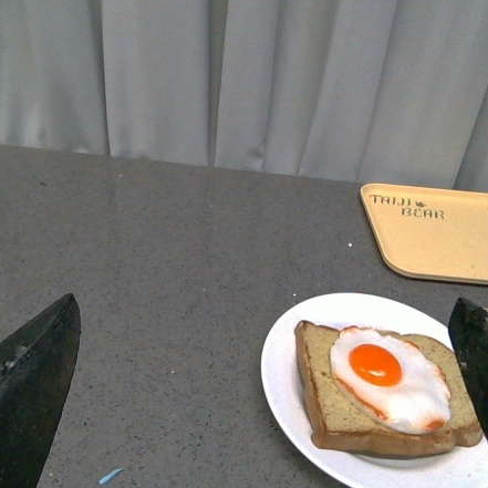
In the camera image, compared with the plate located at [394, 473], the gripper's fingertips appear higher.
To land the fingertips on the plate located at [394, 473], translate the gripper 11.3 cm right, 23.7 cm down and 10.3 cm forward.
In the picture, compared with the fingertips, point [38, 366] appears lower.
